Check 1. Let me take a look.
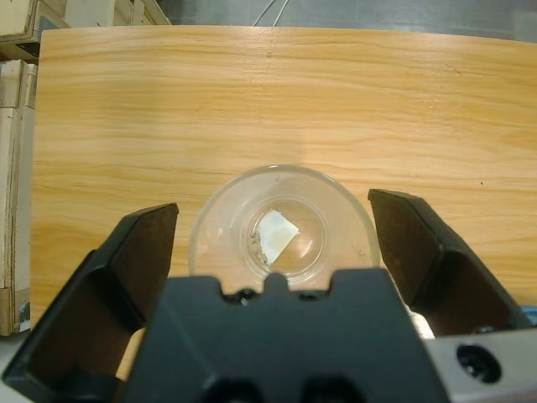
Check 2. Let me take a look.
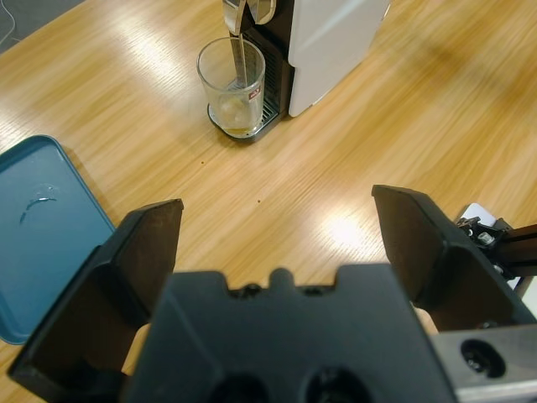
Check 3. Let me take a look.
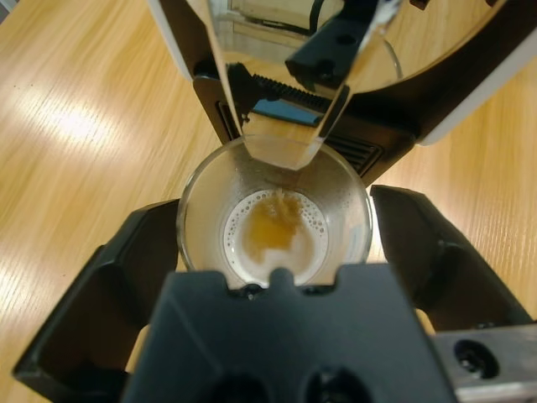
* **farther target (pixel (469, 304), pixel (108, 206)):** Pixel (108, 206)
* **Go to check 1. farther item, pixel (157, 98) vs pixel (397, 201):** Pixel (157, 98)
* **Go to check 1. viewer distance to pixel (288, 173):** 17.3 centimeters
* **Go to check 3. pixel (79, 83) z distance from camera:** 22.9 centimeters
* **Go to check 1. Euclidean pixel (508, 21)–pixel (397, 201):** 114.8 centimeters
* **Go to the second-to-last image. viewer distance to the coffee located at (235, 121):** 30.7 centimeters
